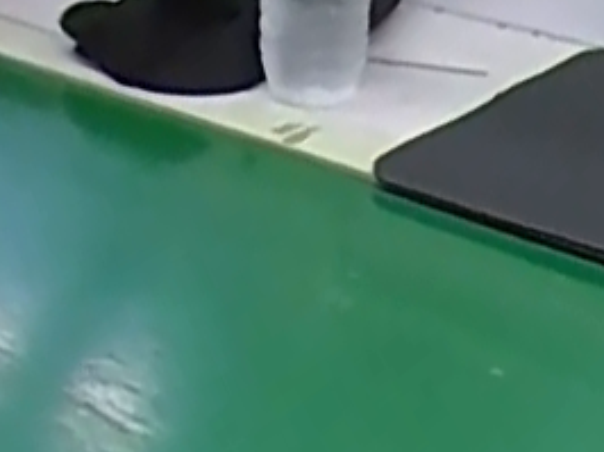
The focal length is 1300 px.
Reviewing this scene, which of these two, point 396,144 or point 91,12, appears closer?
point 396,144

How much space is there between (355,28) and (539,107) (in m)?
0.15

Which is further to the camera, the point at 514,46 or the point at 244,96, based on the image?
the point at 514,46

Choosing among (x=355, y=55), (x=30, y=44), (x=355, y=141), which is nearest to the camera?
(x=355, y=141)

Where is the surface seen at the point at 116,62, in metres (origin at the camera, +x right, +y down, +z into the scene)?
(-0.127, -0.112, 0.893)

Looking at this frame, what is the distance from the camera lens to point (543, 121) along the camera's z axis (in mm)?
929

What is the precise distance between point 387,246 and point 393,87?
6.79 inches

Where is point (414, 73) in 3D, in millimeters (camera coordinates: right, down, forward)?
(83, -112, 958)

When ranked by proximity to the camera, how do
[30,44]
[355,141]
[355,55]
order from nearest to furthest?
[355,141], [355,55], [30,44]

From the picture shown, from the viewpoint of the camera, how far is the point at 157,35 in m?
0.92

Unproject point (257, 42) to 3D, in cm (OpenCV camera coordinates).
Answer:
(-3.1, -12.8, 90.0)

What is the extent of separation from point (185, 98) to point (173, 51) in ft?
0.13

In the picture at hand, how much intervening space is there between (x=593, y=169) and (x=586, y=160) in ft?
0.04

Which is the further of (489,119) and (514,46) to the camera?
(514,46)

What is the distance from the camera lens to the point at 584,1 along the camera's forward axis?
1168mm

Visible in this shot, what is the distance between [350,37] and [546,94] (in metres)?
0.16

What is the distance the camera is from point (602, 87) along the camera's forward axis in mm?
954

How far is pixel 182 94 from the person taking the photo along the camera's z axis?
0.88 m

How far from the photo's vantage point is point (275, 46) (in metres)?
0.89

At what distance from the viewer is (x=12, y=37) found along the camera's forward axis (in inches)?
38.97

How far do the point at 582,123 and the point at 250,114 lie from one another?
24.7cm

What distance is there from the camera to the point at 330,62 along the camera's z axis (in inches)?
34.24

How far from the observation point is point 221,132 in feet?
2.96
